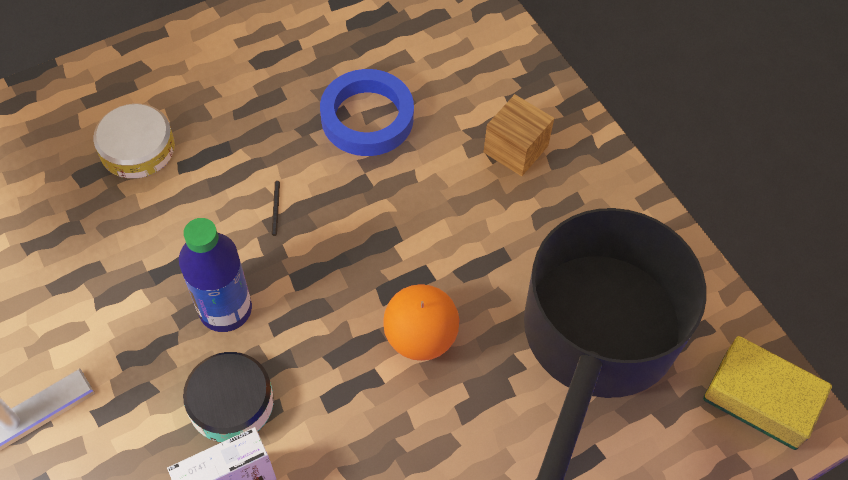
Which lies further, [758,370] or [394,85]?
[394,85]

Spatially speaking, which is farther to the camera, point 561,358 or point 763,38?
point 763,38

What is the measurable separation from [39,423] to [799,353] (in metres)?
0.772

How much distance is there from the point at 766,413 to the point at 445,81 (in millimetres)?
531

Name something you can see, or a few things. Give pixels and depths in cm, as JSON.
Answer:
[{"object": "sponge", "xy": [768, 393], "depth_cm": 100.2}]

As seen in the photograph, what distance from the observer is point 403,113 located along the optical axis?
1.180 m

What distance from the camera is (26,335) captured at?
3.468ft

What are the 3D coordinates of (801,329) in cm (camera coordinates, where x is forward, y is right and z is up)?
(188.8, 69.6, -16.5)

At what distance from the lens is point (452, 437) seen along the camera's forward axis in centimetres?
101.2

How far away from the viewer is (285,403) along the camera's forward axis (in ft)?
3.367

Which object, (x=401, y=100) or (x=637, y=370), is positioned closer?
(x=637, y=370)

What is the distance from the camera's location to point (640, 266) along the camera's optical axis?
110.4cm

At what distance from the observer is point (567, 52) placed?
2.206 m

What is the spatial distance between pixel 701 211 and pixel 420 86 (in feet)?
3.162

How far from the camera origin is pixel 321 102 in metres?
1.185

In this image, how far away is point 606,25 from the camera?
2247 millimetres

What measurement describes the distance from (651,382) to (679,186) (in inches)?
42.51

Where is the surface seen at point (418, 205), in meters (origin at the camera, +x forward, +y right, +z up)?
(1.146, -0.006, 0.039)
